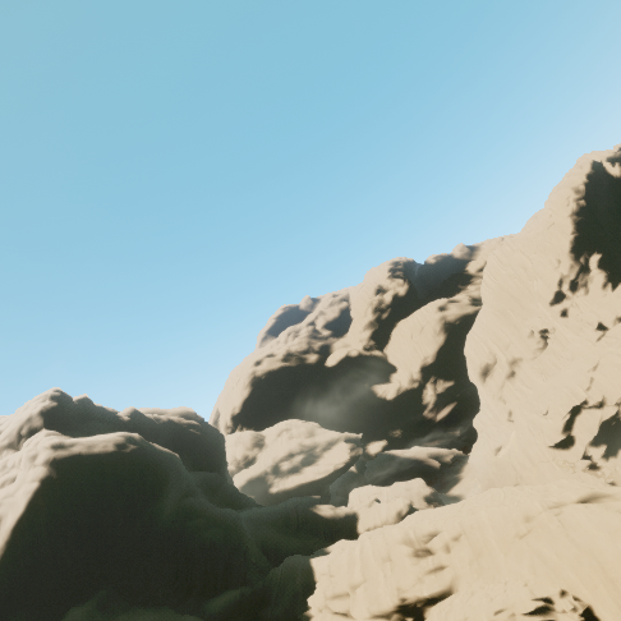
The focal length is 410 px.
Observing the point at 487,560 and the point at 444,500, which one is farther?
the point at 444,500

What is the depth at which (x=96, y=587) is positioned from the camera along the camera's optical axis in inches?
1179

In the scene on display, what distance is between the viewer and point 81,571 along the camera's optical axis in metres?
30.6

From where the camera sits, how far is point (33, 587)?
28211 mm

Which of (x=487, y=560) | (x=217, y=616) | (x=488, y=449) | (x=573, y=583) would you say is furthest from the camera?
(x=488, y=449)

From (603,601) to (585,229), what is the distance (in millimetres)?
54667

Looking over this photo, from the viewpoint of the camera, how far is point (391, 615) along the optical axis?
2103 cm

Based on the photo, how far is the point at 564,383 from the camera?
5615 cm

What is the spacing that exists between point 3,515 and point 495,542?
34.5 m

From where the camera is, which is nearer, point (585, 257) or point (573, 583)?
point (573, 583)

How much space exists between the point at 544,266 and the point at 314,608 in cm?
5762

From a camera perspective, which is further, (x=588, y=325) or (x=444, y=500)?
(x=444, y=500)

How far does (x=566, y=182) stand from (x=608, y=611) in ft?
203

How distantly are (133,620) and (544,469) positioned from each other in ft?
166

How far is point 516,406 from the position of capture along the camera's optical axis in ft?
233

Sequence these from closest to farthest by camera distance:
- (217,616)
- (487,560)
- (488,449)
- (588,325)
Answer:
(487,560) → (217,616) → (588,325) → (488,449)

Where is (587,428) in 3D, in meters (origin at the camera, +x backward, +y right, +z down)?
(-50.76, 34.53, 14.84)

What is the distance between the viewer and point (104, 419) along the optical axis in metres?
55.7

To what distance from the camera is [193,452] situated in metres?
59.2

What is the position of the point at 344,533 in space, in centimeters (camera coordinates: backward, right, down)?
(-4649, 388, 2559)

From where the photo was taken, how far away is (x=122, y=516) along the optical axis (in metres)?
33.6

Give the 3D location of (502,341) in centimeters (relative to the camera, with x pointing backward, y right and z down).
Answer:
(-7383, 3481, 579)

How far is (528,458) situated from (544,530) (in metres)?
43.0
